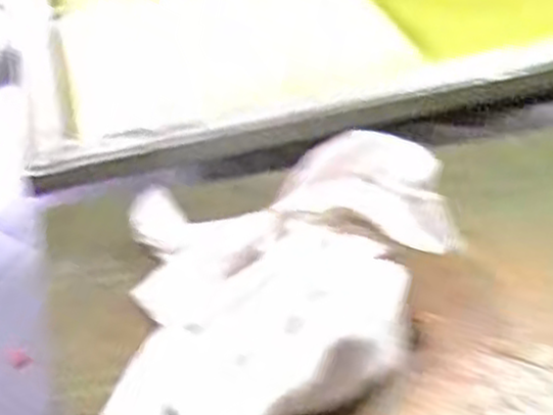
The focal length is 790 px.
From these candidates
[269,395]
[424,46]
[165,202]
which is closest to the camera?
[269,395]

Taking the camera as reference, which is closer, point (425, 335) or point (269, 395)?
point (269, 395)

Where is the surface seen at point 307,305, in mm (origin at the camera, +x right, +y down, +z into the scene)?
(17, 58, 476)

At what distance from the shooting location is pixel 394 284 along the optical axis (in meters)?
0.495

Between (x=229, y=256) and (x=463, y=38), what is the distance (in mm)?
503

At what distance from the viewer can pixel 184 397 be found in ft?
1.514

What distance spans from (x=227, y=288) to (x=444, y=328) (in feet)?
0.459

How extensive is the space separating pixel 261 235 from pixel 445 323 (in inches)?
5.09

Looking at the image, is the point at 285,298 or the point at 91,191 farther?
the point at 91,191

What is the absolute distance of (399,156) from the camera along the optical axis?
529 millimetres

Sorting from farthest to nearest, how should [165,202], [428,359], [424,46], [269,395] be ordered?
[424,46] → [165,202] → [428,359] → [269,395]

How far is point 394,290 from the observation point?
49.3cm

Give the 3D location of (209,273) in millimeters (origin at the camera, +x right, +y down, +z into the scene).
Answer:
(-45, 43, 520)

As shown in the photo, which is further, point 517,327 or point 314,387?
point 517,327

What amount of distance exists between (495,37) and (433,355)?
1.710 ft

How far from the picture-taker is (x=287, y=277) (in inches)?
19.40

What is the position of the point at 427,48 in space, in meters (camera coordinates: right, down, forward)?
(0.163, -0.175, 0.911)

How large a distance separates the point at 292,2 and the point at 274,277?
17.56 inches

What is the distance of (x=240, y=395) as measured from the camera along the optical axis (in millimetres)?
457

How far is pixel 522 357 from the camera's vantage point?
51.0 centimetres

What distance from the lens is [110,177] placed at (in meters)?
0.620

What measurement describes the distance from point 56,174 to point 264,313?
0.793 feet

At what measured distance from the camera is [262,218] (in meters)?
0.548
